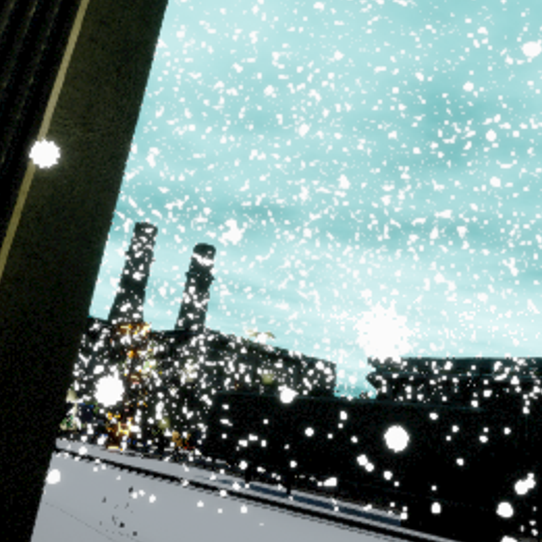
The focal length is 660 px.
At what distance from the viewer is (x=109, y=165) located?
5175 millimetres

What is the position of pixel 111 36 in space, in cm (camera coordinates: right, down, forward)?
(-135, -198, 524)

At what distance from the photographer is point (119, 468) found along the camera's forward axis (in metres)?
32.4

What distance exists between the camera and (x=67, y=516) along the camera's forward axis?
12.7 m

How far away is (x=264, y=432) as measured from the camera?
1170 inches

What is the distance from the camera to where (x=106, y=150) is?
5.17 m

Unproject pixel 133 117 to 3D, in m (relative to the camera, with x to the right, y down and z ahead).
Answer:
(-1.15, -1.31, 5.34)

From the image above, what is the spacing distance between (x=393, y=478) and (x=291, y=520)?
3700mm

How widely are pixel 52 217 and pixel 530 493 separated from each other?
19.8 meters

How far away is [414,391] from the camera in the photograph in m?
62.1

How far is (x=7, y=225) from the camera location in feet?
15.9

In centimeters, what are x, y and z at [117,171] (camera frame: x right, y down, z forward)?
(-123, -83, 522)

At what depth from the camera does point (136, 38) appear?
5.40 metres

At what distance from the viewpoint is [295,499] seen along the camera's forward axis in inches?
1118
